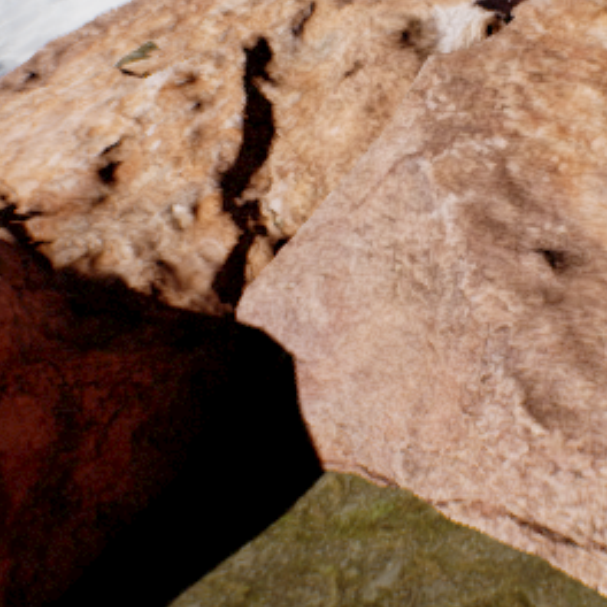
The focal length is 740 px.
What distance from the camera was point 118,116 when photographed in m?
42.3

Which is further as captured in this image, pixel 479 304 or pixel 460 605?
pixel 479 304

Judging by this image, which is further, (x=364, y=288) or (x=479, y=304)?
(x=364, y=288)

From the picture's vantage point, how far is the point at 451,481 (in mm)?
18567

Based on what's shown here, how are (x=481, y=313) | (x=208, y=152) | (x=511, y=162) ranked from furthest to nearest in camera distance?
(x=208, y=152), (x=511, y=162), (x=481, y=313)

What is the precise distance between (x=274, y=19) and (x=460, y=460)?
3386 centimetres

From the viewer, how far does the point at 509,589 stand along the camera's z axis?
50.8ft

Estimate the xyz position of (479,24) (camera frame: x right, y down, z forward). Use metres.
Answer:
(7.98, -12.79, 31.38)

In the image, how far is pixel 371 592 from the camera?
1678 cm

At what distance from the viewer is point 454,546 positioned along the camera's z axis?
1714 centimetres

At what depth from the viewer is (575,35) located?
29723mm

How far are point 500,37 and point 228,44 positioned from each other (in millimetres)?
18216

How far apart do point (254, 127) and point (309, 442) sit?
19.3m

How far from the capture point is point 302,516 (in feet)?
66.8

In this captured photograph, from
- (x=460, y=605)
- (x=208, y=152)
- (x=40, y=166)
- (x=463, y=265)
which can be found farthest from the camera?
(x=40, y=166)

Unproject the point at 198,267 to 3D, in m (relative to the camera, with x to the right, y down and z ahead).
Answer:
(-3.95, -1.63, 30.73)

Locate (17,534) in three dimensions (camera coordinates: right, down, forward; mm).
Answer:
(-6514, 5199, 20356)

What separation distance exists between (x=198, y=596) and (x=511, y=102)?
1923 centimetres

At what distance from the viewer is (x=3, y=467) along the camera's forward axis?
21008 mm

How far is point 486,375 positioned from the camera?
1919 centimetres

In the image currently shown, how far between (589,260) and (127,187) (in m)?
24.8

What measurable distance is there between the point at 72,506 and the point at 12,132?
30413 mm

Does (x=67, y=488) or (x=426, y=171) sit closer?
(x=67, y=488)
